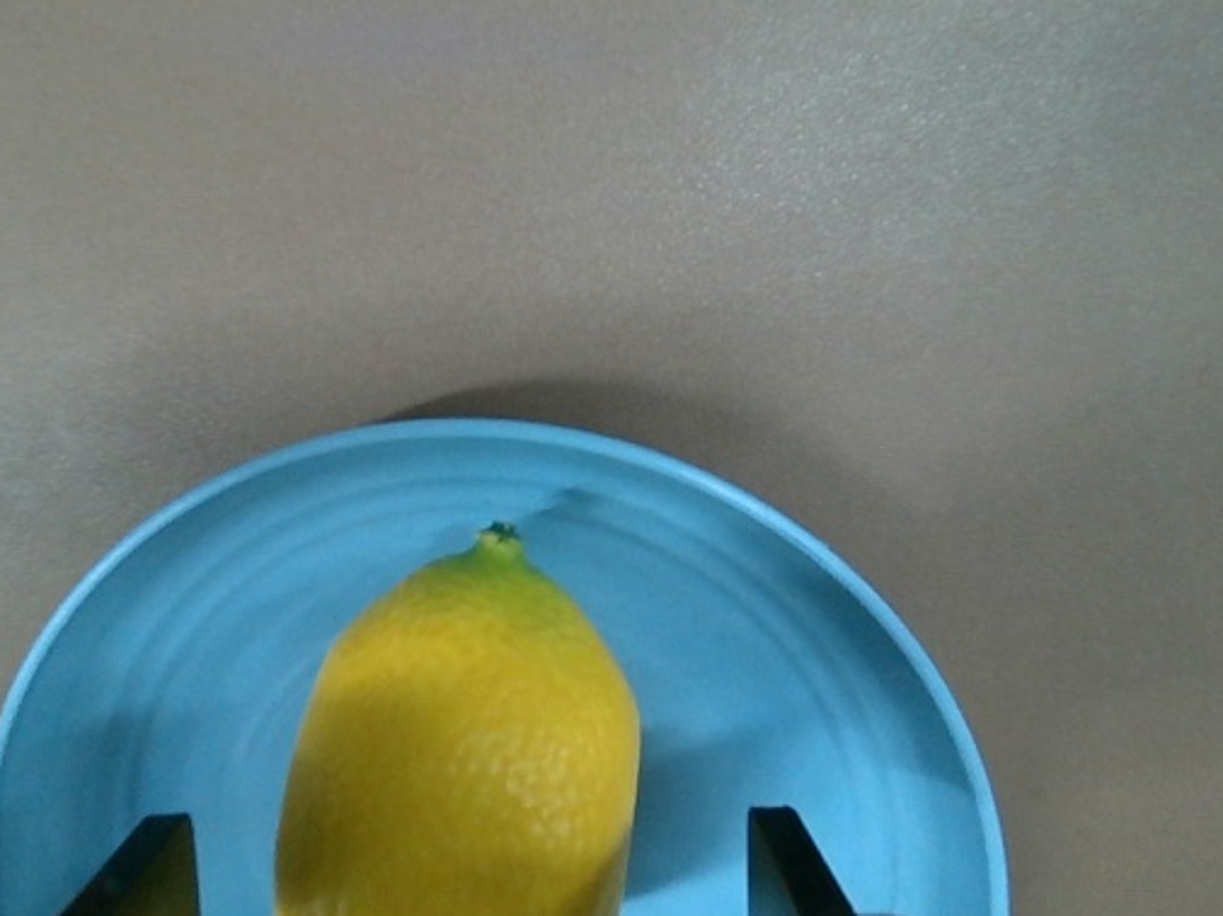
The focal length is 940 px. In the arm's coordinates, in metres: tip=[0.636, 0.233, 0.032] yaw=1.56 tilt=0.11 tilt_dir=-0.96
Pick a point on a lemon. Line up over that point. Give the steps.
Lemon: at (458, 796)
Going straight down, the gripper lands at: (475, 822)
Gap right in the image ≈ 0.002 m
Gap up in the image ≈ 0.021 m
Image right, in the arm's axes = (cos(yaw), sin(yaw)) = (cos(1.56), sin(1.56)) = (0.011, 1.000)
Image up, in the arm's axes = (-sin(yaw), cos(yaw)) = (-1.000, 0.011)
Move = gap right * image right + gap up * image up = 0.002 * (0.011, 1.000) + 0.021 * (-1.000, 0.011) = (-0.021, 0.002) m
Goal = tip + move = (0.636, 0.233) + (-0.021, 0.002) = (0.615, 0.235) m
Length of the move = sqrt((-0.021)^2 + 0.002^2) = 0.021 m
Already lined up (within 0.02 m)? 0.021 >= 0.02, so no
